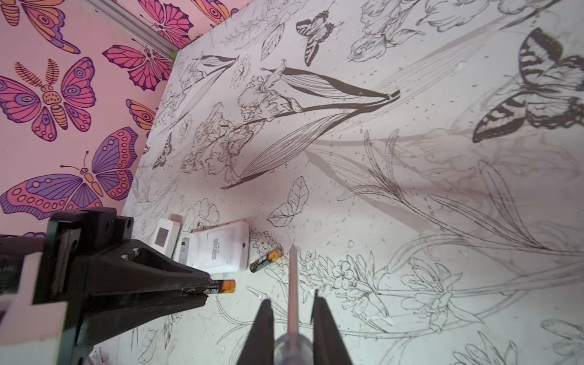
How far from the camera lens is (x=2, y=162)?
52.6cm

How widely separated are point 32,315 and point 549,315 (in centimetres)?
26.3

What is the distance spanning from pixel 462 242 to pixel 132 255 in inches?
9.78

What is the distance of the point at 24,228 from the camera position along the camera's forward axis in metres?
0.56

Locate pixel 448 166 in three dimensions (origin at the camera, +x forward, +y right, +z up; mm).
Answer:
(202, 124, 12)

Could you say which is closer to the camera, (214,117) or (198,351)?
(198,351)

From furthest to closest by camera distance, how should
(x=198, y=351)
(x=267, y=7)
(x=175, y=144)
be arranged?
(x=175, y=144) > (x=267, y=7) > (x=198, y=351)

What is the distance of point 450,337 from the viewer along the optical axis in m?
0.17

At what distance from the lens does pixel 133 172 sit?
71.4 centimetres

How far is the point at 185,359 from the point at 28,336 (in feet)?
0.93

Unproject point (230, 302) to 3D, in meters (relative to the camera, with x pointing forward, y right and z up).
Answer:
(0.314, -0.074, -0.134)

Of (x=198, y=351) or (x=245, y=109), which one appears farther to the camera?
(x=245, y=109)

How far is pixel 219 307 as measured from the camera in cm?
32.4

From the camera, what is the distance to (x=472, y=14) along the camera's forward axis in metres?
0.22

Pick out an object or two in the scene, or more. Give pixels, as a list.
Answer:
- screwdriver [292, 281]

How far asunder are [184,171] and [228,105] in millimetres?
148

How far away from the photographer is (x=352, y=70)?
0.953ft

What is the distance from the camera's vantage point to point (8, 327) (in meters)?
0.10
